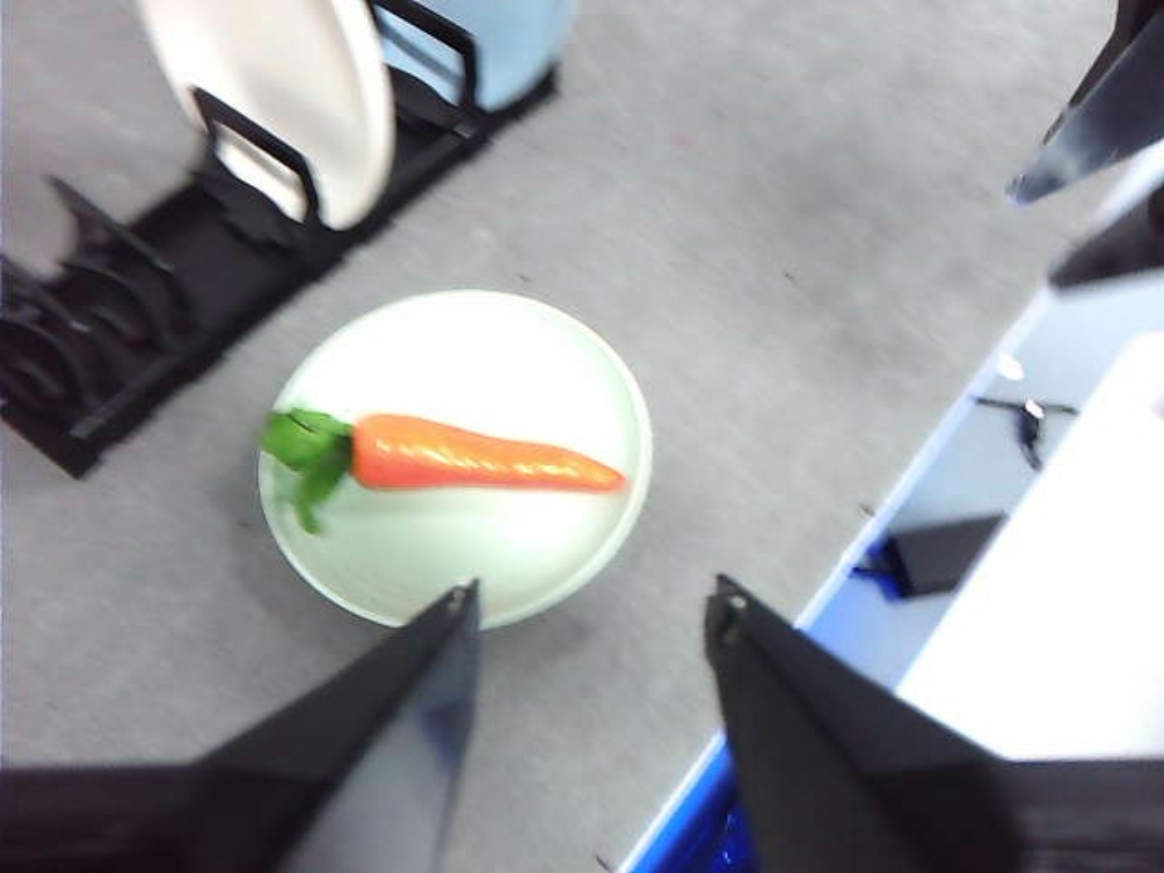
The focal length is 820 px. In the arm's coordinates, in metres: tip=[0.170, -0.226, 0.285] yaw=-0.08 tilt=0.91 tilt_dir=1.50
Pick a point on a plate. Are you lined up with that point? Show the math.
Plate: pixel (502, 364)
Where the gripper would land if lowered straight down: (602, 826)
Offset right in the image ≈ -0.057 m
Offset up in the image ≈ 0.242 m
Image right, in the arm's axes = (cos(yaw), sin(yaw)) = (cos(-0.08), sin(-0.08)) = (0.997, -0.080)
Image up, in the arm's axes = (-sin(yaw), cos(yaw)) = (0.080, 0.997)
Move = offset right · image right + offset up · image up = -0.057 · (0.997, -0.080) + 0.242 · (0.080, 0.997) = (-0.037, 0.246) m
New position = tip + move = (0.170, -0.226) + (-0.037, 0.246) = (0.133, 0.020) m
Length of the move = √((-0.037)² + 0.246²) = 0.249 m
Lined up (within 0.02 m)? 0.249 ≥ 0.02, so no
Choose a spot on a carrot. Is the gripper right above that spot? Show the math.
Carrot: pixel (386, 450)
Where the gripper would land if lowered straight down: (602, 826)
Offset right in the image ≈ -0.110 m
Offset up in the image ≈ 0.172 m
Image right, in the arm's axes = (cos(yaw), sin(yaw)) = (cos(-0.08), sin(-0.08)) = (0.997, -0.080)
Image up, in the arm's axes = (-sin(yaw), cos(yaw)) = (0.080, 0.997)
Move = offset right · image right + offset up · image up = -0.110 · (0.997, -0.080) + 0.172 · (0.080, 0.997) = (-0.096, 0.180) m
New position = tip + move = (0.170, -0.226) + (-0.096, 0.180) = (0.074, -0.046) m
Length of the move = √((-0.096)² + 0.180²) = 0.204 m
Lined up (within 0.02 m)? 0.204 ≥ 0.02, so no
